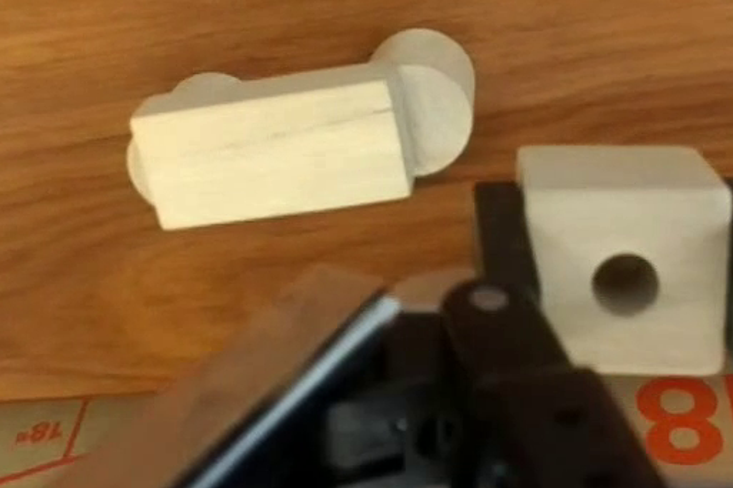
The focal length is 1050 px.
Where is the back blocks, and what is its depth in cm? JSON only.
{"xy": [273, 154], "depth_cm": 23.5}
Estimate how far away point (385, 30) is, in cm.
27.0
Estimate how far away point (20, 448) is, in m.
0.311
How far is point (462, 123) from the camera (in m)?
0.247
